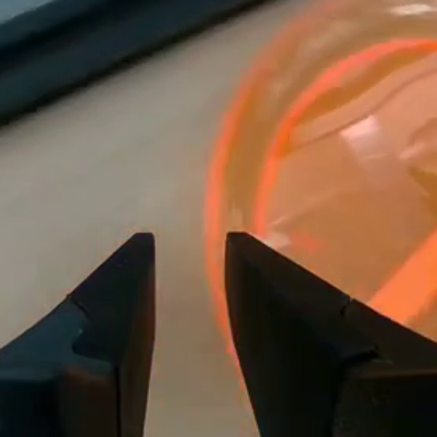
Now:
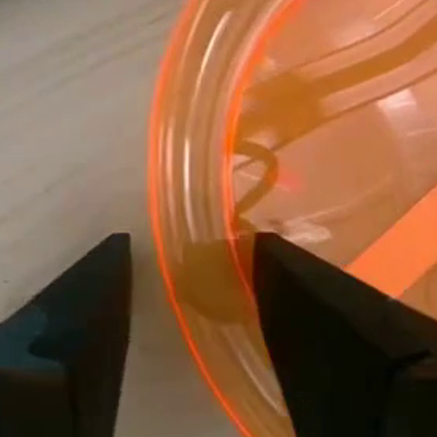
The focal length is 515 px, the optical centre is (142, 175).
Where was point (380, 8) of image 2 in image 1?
[381, 97]
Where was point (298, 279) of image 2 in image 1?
on the gripper
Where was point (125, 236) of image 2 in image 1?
on the gripper
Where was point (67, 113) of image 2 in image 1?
[140, 187]
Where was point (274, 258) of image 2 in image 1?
on the gripper
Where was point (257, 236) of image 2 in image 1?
on the gripper
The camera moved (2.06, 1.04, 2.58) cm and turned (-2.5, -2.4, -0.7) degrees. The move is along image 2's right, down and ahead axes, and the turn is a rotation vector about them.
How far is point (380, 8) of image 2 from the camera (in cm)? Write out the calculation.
Same point in image 1: (381, 97)
Lens distortion: small
Corrected for the turn = (381, 97) rotated by (2.5, 2.4, 0.7) degrees = (411, 75)
Disparity in y = 75 − 8 = 67 px
Pixels from centre = 75 − 175 = -100 px
Depth = (focal length × move down − pixels from centre × move ahead) / disparity = (515 × 1.04 − (-100) × 2.58) / 67 = (535.6 − (-258)) / 67 = 793.6 / 67 = 11.8 cm
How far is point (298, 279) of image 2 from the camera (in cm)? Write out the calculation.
Same point in image 1: it moves with the camera, so can't triangulate
Depth by eye ≈ 8.3 cm
